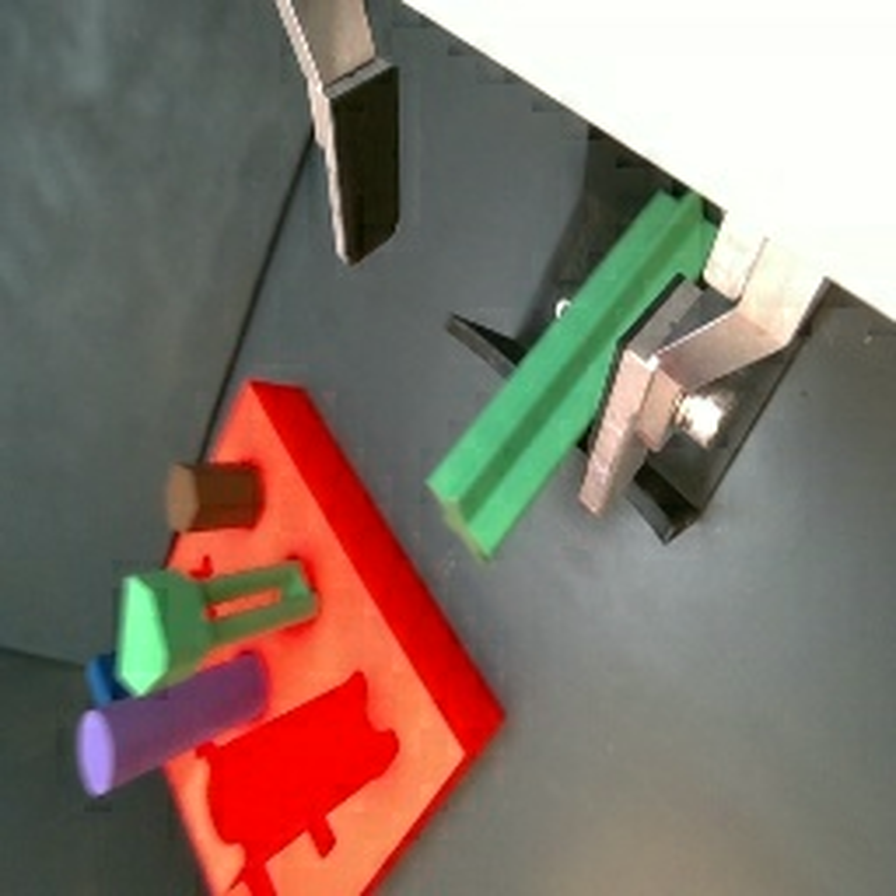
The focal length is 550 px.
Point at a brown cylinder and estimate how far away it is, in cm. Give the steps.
Pixel: (197, 495)
Edge pixels: (166, 497), (260, 497)
Apparent size = 260 - 166 = 94 px
Real size ≈ 5.6 cm
Distance from the camera = focal length * real size / apparent size = 550 * 5.6 / 94 = 32.8 cm
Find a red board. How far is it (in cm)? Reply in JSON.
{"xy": [379, 708], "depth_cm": 30.7}
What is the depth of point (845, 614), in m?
0.23
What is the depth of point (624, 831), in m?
0.28
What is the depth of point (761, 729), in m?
0.25
